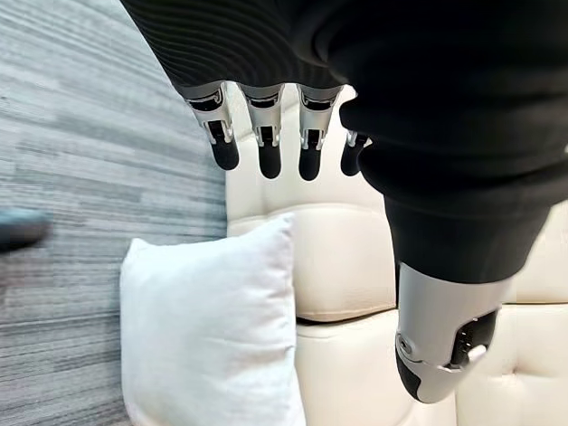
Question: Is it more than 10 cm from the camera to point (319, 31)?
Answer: no

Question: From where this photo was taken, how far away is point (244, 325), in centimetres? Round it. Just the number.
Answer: 39

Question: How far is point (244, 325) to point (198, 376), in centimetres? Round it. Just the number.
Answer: 11

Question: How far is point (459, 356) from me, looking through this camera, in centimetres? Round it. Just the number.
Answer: 7

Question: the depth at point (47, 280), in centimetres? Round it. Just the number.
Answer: 51

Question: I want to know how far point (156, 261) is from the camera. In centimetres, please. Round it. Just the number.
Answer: 51

